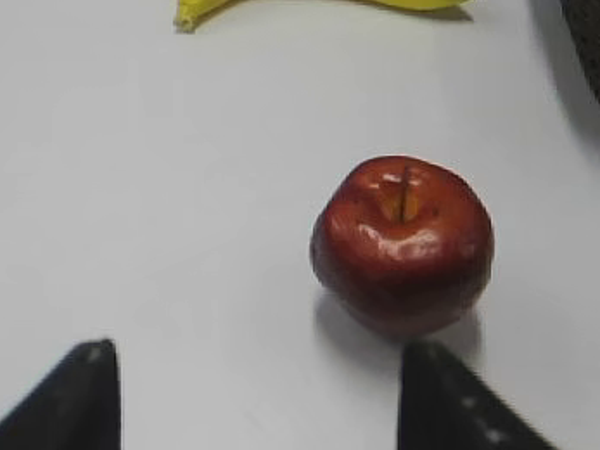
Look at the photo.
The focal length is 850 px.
Input: What is the depth value of the spot at 76,277? Roughly is fine.
Output: About 40 cm
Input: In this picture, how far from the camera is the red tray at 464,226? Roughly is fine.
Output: Red tray not found
Input: Point to a red apple.
Output: 402,243
